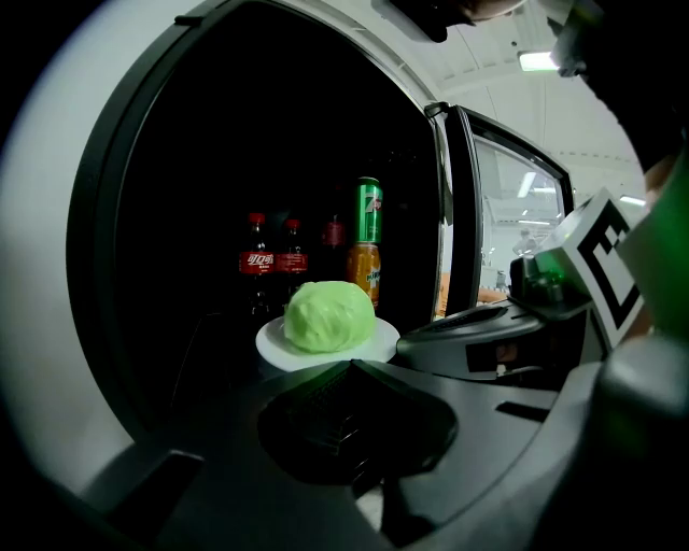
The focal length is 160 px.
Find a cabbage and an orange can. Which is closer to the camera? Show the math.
Cabbage: pixel (328, 316), depth ≈ 13.9 cm
Orange can: pixel (364, 257), depth ≈ 25.2 cm
Comparison: 13.9 < 25.2
Answer: cabbage
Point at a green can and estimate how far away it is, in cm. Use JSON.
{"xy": [369, 194], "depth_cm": 23.7}
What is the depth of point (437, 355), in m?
0.103
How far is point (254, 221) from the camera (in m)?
0.221
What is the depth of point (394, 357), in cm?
13.4
